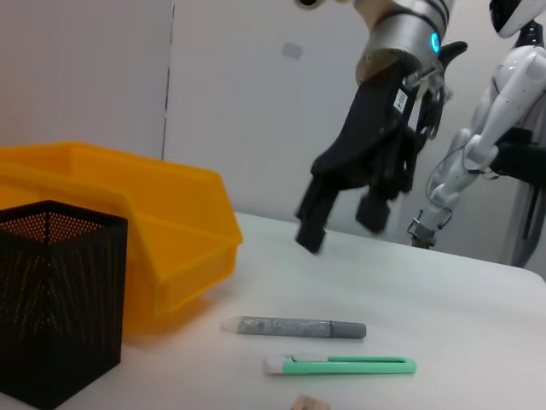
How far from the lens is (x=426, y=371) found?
426mm

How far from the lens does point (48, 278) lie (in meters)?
0.301

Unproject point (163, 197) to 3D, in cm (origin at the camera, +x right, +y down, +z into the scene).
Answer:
(-10.5, -1.0, 52.9)

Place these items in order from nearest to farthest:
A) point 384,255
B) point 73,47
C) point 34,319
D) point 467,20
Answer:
point 34,319 < point 73,47 < point 384,255 < point 467,20

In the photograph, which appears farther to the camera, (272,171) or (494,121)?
(494,121)

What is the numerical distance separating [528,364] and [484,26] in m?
2.109

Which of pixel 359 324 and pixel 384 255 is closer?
pixel 359 324

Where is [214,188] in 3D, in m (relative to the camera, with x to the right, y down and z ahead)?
(-0.051, -0.018, 0.504)

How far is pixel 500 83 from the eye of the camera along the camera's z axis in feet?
5.978

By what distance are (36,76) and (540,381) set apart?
571 millimetres

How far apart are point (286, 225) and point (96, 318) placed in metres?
0.478

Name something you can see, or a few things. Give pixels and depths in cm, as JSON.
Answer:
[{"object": "pen holder", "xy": [56, 299], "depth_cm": 31.0}, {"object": "yellow bin", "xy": [162, 221], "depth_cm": 53.3}, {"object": "glue", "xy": [293, 328], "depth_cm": 45.2}]

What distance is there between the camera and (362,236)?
83.4 cm

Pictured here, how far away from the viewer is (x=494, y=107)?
176.5 centimetres

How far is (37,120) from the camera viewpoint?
22.97 inches

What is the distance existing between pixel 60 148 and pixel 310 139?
0.395 meters

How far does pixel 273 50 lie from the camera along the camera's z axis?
2.636 feet

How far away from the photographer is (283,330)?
0.450 metres
